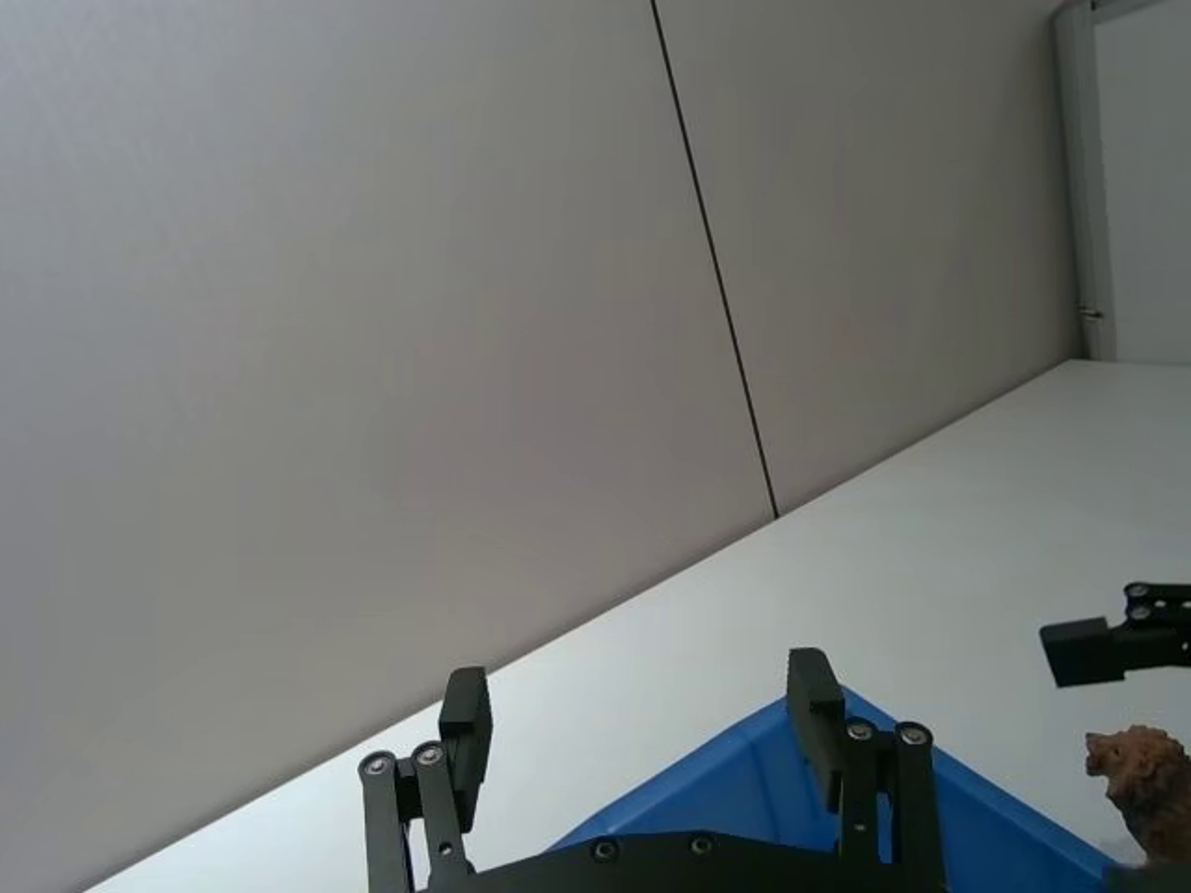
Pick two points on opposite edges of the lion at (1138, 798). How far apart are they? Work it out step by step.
Physical size: about 3.9 cm
Opposite edges: (1138, 726), (1138, 841)
Size in pixels = 841 - 726 = 115 px
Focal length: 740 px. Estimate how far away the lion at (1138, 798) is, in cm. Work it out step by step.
Depth = focal length * physical size / size in pixels = 740 * 3.9 / 115 = 25.1 cm
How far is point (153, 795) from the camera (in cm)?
45.6
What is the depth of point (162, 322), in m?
0.430
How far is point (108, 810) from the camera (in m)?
0.445
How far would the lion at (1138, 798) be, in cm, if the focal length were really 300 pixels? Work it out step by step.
Depth = focal length * physical size / size in pixels = 300 * 3.9 / 115 = 10.2 cm
